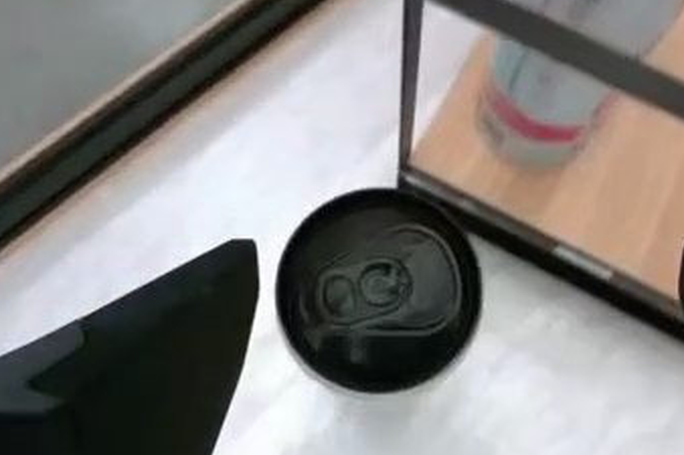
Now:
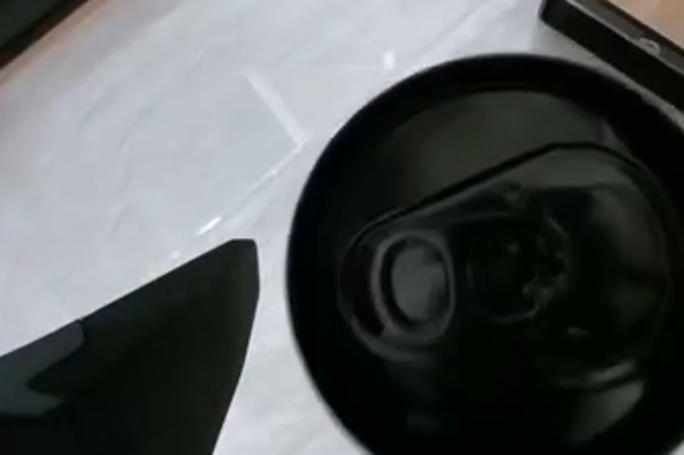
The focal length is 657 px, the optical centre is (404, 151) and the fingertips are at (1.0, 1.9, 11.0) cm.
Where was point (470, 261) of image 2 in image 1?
[364, 283]
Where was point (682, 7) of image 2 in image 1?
[482, 177]
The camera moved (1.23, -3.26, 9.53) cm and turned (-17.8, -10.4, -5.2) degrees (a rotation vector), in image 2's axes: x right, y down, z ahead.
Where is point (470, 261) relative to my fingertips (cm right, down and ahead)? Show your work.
Match in image 1: (364, 283)
Lens distortion: small
Corrected for the turn = (364, 283) rotated by (17.8, 10.4, 5.2) degrees = (482, 78)
Parallax in y = 78 - 261 = -183 px
Pixels from centre = 78 - 151 = -73 px
Depth = (focal length × move down - pixels from centre × move ahead) / parallax = (657 × (-3.26) - (-73) × 9.53) / (-183) = (-2141.82 - (-695.69)) / (-183) = -1446.13 / (-183) = 7.9 cm
Right of the camera = (x - centre x) × depth / focal length = (470 - 404) × 7.9 / 657 = 0.8 cm
Down from the camera = (y - centre y) × depth / focal length = (261 - 151) × 7.9 / 657 = 1.3 cm
Offset = (right, down, depth) - fingertips = (0.8, 1.3, 7.9) - (1.0, 1.9, 11.0) = (-0.2, -0.6, -3.1) cm
Between the fingers? maybe
